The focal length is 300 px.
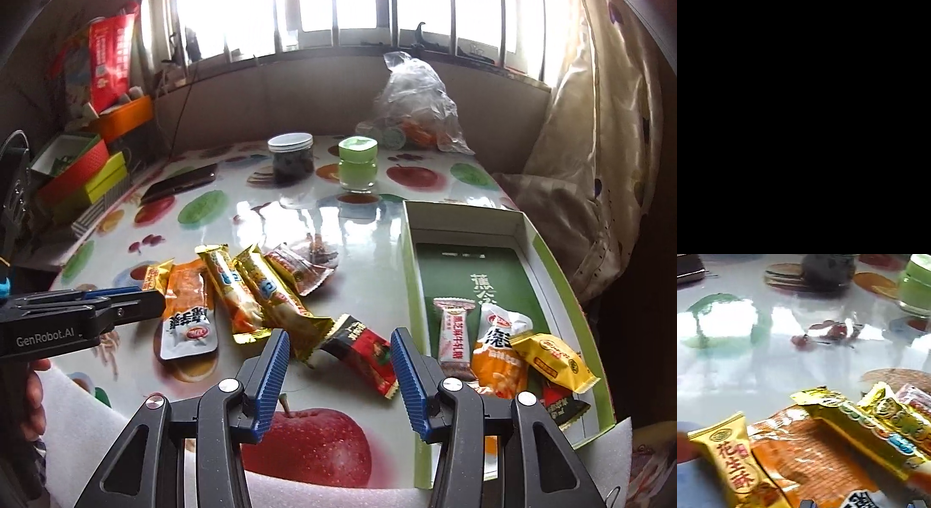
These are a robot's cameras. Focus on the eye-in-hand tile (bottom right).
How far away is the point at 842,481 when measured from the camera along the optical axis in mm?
168

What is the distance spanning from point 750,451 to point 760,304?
0.18 m

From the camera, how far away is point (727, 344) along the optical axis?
0.827 ft

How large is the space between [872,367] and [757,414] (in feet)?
0.36

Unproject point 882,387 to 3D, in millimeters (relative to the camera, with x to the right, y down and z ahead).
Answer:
(57, 4, 213)

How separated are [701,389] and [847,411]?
0.362 ft

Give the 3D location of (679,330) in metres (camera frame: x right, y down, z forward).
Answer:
(-0.117, -0.051, 0.261)

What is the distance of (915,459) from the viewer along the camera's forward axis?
0.16 m

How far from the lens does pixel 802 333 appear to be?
0.27 m

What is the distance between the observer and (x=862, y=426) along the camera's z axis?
0.18 metres

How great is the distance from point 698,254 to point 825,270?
6.83 inches

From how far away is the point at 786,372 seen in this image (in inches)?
9.31

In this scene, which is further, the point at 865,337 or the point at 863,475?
the point at 865,337

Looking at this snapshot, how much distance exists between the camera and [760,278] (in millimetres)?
341

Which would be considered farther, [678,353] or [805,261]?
[805,261]

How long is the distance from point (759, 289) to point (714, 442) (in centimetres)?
20.6

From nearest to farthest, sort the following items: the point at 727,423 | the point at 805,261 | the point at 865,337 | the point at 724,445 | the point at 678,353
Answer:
the point at 724,445 → the point at 727,423 → the point at 678,353 → the point at 865,337 → the point at 805,261

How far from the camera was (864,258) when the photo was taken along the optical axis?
0.44 metres

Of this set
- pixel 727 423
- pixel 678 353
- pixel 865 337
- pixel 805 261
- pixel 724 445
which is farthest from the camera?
pixel 805 261

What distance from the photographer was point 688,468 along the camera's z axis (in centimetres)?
17.1

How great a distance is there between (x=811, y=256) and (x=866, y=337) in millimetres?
124

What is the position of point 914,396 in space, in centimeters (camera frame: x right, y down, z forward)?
(8.2, 1.0, 21.3)

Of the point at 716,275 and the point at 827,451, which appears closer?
the point at 827,451
